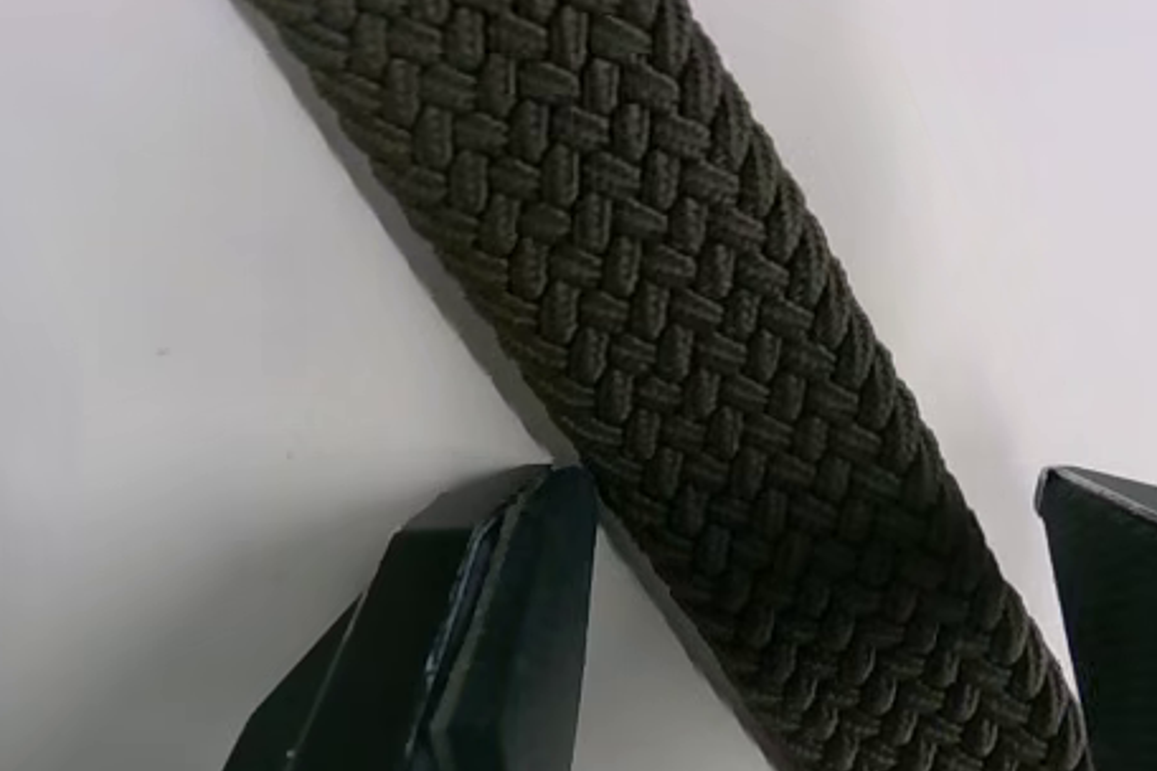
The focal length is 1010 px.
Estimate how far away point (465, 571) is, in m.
0.068
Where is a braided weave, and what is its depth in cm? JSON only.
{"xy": [506, 44], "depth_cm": 8.0}
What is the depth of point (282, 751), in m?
0.059
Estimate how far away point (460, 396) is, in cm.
8.8
